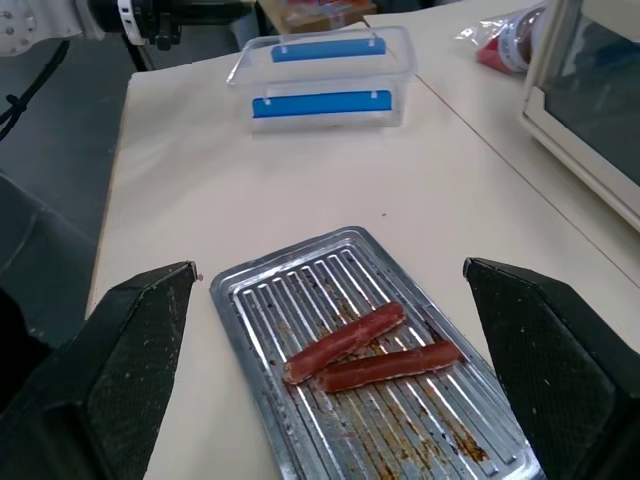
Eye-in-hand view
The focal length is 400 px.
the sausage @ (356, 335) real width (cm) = 1.6
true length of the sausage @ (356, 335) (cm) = 8.7
